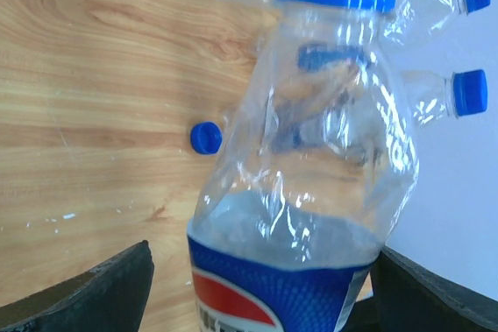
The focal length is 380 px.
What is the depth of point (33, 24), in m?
0.242
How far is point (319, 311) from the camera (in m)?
0.131
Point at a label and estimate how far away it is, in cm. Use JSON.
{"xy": [274, 312], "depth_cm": 13.0}
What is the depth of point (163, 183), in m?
0.325
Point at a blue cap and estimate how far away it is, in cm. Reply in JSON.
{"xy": [467, 81], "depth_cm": 25.5}
